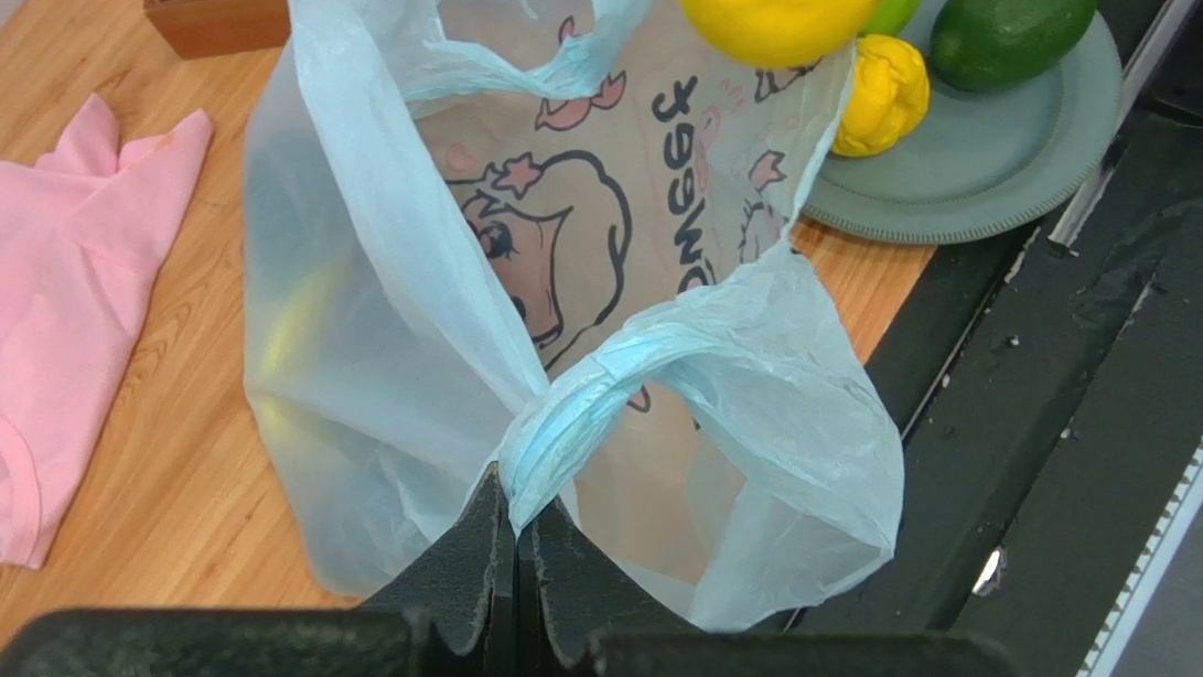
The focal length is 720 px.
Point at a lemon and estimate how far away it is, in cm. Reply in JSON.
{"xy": [773, 29], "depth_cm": 23.9}
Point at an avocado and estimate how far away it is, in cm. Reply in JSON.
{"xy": [1003, 32], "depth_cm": 37.6}
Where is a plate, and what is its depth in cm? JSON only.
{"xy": [999, 156], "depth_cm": 41.0}
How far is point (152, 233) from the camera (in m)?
0.489
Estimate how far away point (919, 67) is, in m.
0.376
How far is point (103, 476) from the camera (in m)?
0.455
